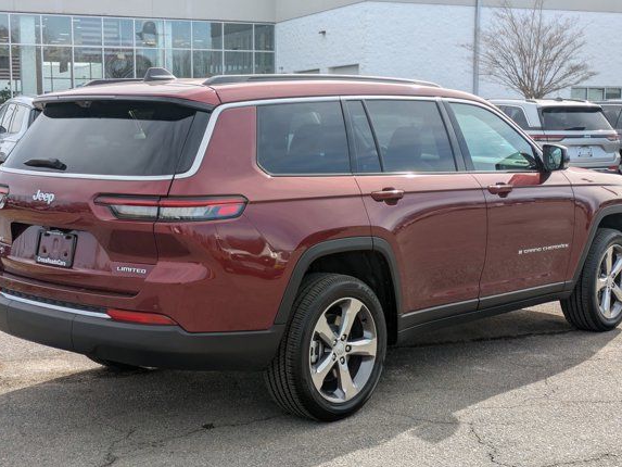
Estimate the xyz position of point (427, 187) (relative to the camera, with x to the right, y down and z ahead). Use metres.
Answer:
(0.67, -0.27, 4.97)

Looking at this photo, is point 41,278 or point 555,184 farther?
point 555,184

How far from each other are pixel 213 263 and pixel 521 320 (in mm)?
3662

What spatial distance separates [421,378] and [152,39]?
32.8m

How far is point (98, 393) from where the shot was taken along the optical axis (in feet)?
16.3

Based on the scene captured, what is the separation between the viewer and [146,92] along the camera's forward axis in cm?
427

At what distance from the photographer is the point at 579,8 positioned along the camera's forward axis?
3447cm

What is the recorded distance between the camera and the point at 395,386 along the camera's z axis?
202 inches

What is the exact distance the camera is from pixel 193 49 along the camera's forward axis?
120ft

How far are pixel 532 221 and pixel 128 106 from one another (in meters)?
2.77

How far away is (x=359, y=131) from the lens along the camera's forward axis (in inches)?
191

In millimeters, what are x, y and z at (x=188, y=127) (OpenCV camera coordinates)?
(-584, -504, 4122)

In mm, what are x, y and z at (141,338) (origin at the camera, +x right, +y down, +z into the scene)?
(-772, 478, 3935)

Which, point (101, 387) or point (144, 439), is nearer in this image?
point (144, 439)

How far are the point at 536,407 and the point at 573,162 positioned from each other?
10.5 meters

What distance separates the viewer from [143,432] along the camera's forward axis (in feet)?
14.3

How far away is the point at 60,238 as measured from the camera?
422 centimetres

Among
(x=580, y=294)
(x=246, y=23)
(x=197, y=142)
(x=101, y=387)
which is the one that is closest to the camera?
(x=197, y=142)

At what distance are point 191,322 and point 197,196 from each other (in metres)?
0.58

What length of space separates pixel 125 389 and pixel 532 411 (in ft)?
7.60

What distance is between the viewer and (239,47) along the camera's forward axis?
37682mm

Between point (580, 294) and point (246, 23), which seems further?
point (246, 23)

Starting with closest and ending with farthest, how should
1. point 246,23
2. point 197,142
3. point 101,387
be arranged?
point 197,142
point 101,387
point 246,23
